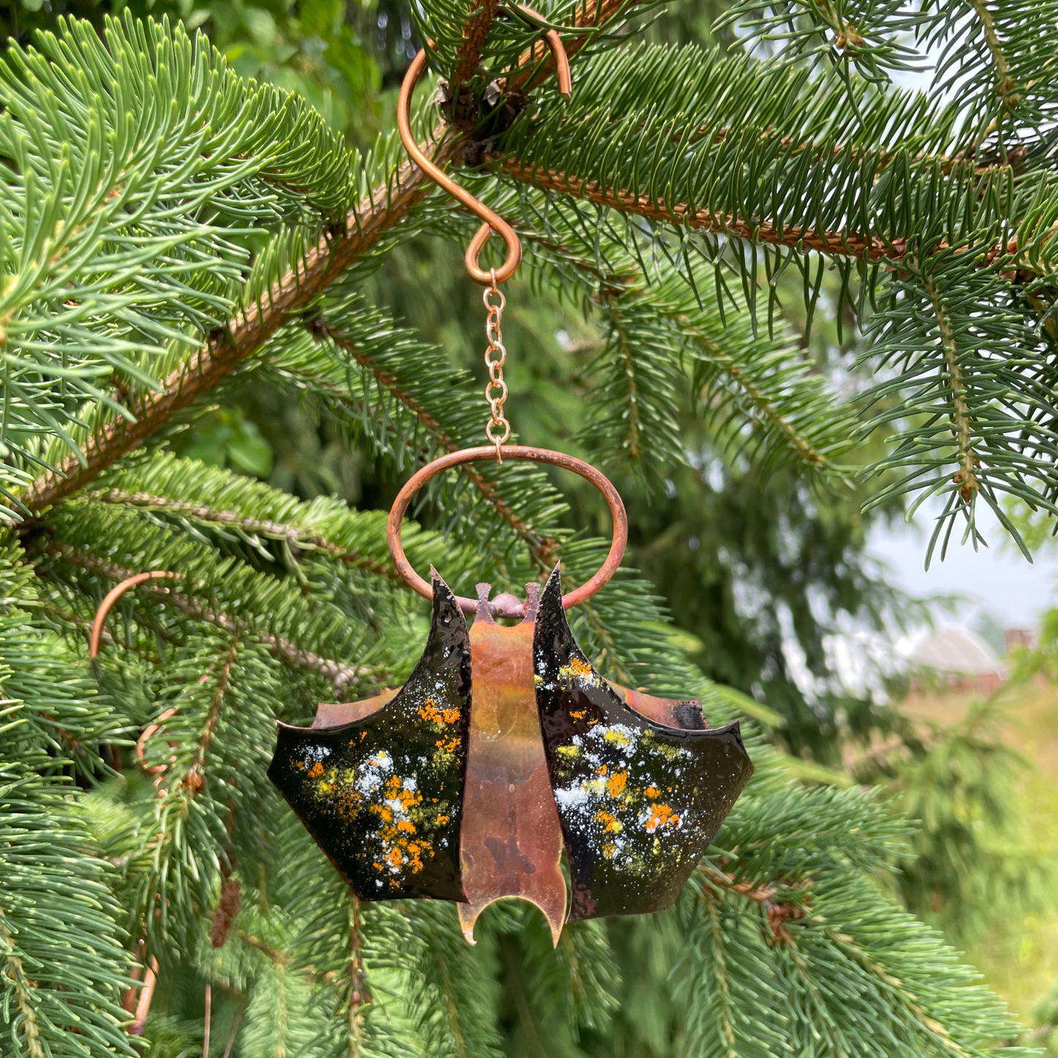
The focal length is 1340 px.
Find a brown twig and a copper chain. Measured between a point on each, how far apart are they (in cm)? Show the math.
Brown twig: pixel (238, 337), depth ≈ 35.3 cm
Copper chain: pixel (496, 368), depth ≈ 33.5 cm
Gap across the image ≈ 6.9 cm
Depth gap = 35.3 − 33.5 = 1.8 cm
Total distance = √(gap across the image² + depth gap²) = √(6.9² + 1.8²) = 7.1 cm
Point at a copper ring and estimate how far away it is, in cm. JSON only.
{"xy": [523, 457], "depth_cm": 30.9}
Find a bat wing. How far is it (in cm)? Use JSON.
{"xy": [625, 781], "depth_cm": 28.8}
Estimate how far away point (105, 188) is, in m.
0.231
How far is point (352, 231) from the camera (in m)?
0.335
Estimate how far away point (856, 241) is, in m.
0.291
